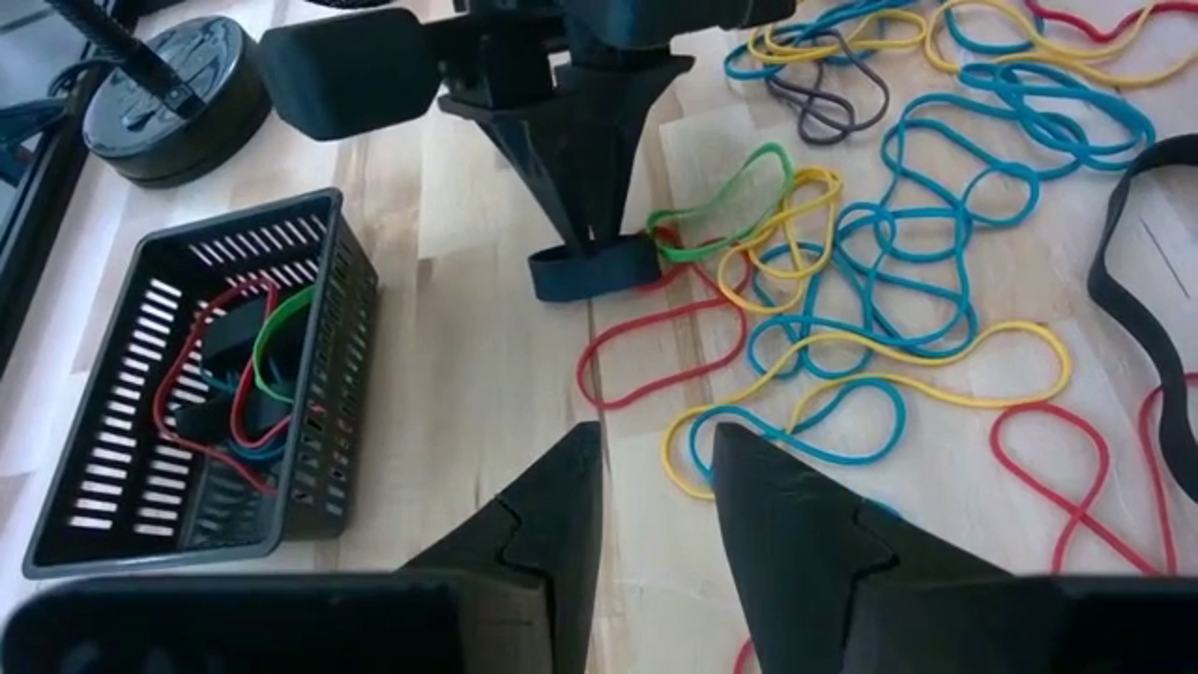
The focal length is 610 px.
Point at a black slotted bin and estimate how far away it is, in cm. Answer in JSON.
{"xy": [152, 506], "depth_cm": 26.1}
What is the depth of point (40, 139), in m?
0.420
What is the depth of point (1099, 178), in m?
0.230
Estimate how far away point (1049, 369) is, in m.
0.207
